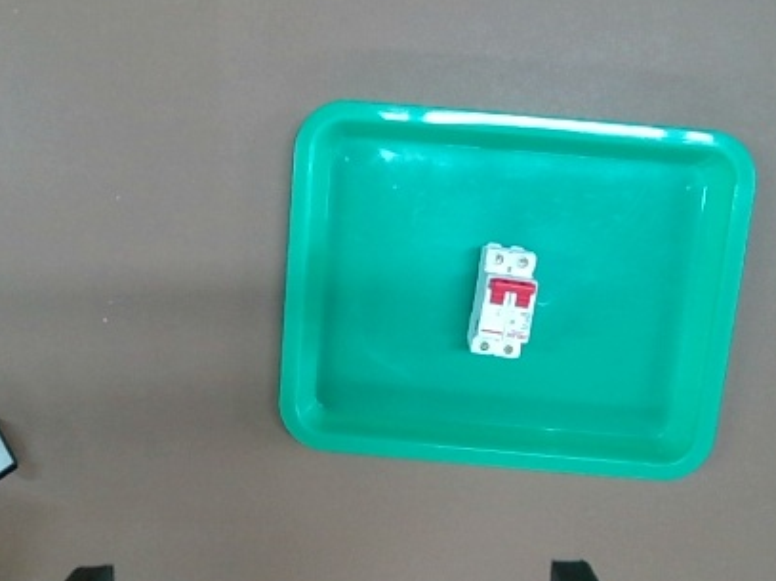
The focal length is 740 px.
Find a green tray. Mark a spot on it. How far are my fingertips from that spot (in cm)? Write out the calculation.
Where the fingertips would meet: at (333, 576), depth: about 16.4 cm
Green tray: at (633, 214), depth: about 55.5 cm
Forward = object depth - fingertip depth = 55.5 - 16.4 = 39.1 cm
Right of the fingertips: about 20.0 cm
Down from the fingertips: about -13.0 cm
Straight-line distance = sqrt(forward^2 + right^2 + down^2) = sqrt(39.1^2 + 20.0^2 + (-13.0)^2) = 45.8 cm
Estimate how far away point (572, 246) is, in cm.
56.1
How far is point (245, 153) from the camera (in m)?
0.56
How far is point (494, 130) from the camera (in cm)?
53.0
